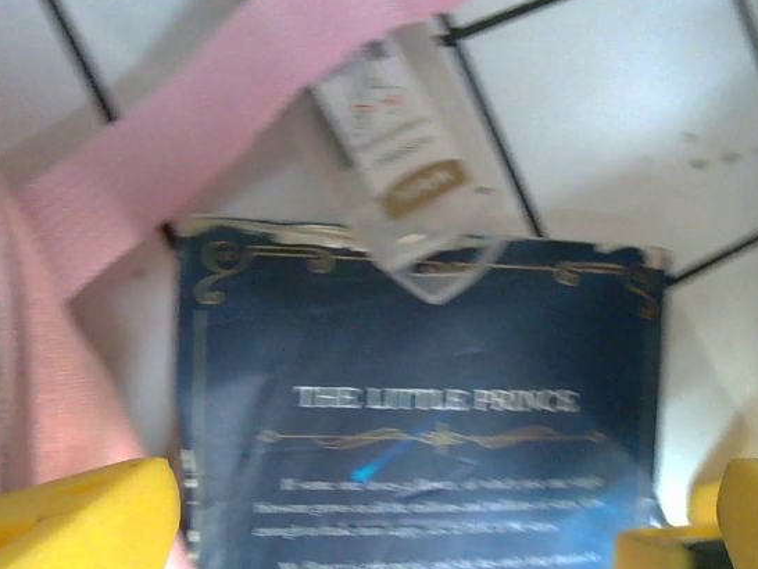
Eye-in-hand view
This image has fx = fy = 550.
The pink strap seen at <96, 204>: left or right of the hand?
Left.

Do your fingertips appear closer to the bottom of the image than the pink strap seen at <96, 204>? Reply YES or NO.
YES.

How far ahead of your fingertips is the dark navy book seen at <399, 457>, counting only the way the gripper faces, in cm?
5.0 cm.

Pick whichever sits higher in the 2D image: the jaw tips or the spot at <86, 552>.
The jaw tips.

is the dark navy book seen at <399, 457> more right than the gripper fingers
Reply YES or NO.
NO.

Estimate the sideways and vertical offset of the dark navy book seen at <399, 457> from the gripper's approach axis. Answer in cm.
1.3 cm to the left, 4.1 cm down.

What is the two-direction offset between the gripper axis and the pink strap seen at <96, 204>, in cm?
9.4 cm to the left, 2.7 cm up.

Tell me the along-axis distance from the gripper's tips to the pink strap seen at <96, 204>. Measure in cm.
7.3 cm.

